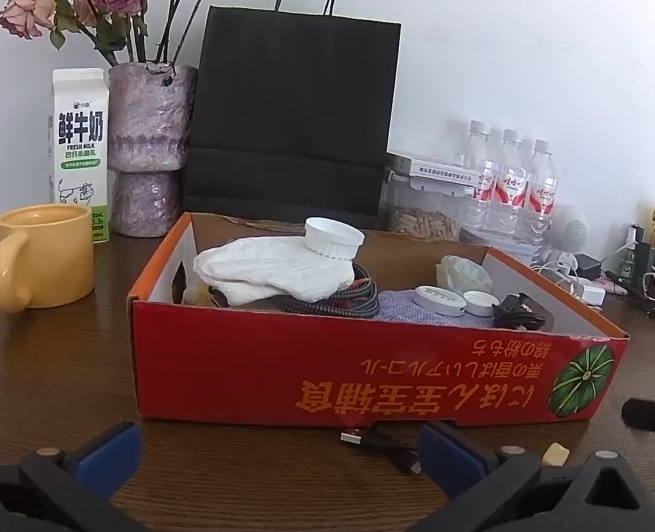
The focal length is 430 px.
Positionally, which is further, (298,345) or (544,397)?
(544,397)

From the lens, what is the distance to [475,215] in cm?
64.9

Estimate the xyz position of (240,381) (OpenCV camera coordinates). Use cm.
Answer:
(-4.4, 5.8, 21.1)

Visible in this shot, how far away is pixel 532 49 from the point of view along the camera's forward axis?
631 millimetres

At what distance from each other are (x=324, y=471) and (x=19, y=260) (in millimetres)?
292

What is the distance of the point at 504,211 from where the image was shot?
0.652 metres

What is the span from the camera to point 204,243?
41.2 cm

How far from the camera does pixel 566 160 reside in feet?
2.268

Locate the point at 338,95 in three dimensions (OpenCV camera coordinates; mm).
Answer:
(18, -220, 528)

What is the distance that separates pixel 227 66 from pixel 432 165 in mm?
286

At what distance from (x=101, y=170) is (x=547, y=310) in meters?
0.527

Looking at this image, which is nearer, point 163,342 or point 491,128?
point 163,342

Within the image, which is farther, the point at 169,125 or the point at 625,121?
the point at 625,121

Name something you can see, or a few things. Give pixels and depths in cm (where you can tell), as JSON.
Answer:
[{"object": "white crumpled cloth", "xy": [276, 273], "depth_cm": 25.3}, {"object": "short black USB cable", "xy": [379, 442]}, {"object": "yellow mug", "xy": [45, 254], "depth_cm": 30.8}, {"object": "white ribbed cap", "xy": [333, 237], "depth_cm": 28.4}, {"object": "milk carton", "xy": [79, 144], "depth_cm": 46.0}, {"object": "black paper bag", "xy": [295, 115], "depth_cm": 53.4}]

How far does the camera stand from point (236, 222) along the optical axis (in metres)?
0.413

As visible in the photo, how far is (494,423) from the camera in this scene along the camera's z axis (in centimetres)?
25.6

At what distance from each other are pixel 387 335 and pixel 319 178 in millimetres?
375

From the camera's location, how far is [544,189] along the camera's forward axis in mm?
651
